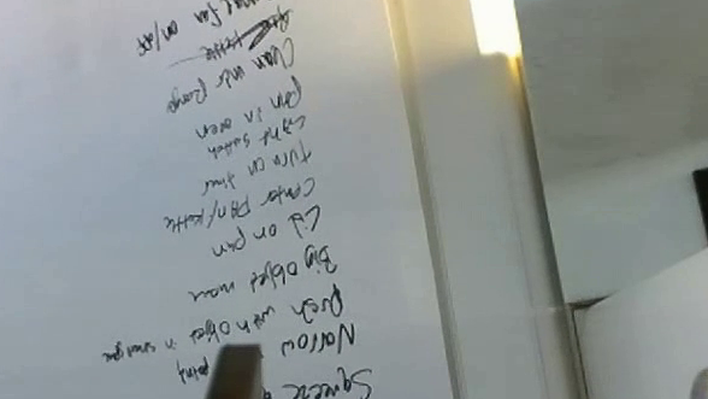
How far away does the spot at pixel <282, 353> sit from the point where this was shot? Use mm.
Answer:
595 millimeters
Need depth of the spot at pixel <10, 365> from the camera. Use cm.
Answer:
75.0 centimeters
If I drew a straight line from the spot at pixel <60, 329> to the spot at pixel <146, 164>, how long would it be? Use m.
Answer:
0.164 meters
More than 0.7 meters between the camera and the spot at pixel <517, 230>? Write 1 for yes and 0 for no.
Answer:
0
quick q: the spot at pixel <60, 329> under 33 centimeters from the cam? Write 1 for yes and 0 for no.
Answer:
0
